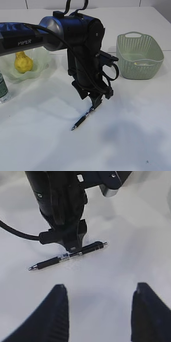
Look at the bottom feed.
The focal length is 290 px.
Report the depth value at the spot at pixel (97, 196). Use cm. 60.2 cm.
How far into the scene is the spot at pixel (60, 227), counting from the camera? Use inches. 16.0 in.
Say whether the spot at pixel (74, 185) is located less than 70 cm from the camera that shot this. Yes.
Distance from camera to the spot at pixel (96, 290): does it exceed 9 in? Yes.
